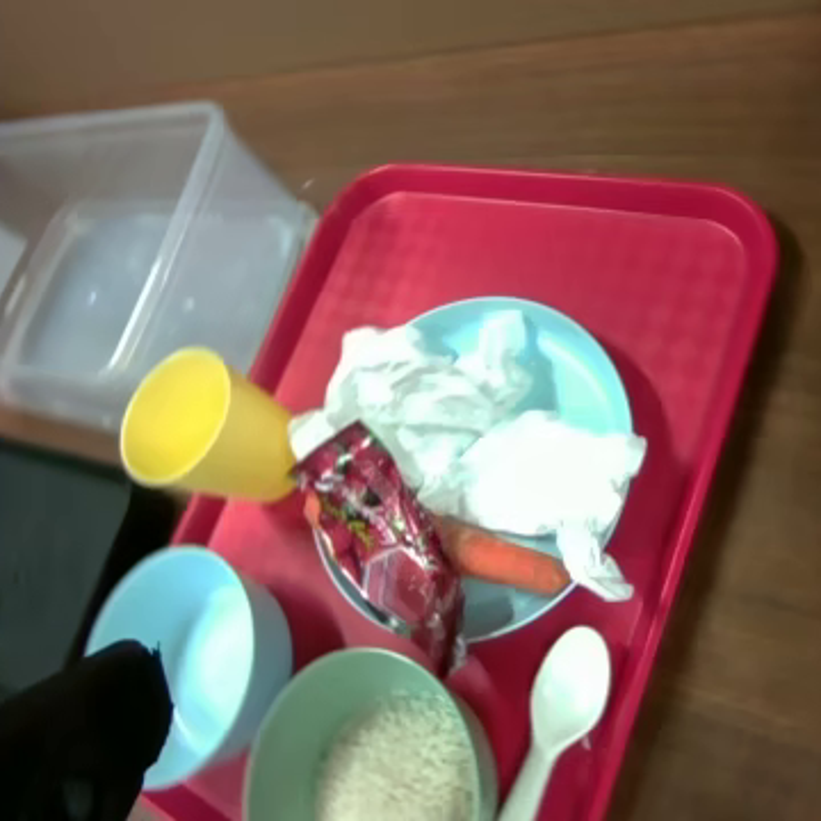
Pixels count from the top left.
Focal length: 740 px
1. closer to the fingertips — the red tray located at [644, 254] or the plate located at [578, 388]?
plate
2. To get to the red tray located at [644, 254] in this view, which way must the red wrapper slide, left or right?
right
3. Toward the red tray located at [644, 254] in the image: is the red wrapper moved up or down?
up
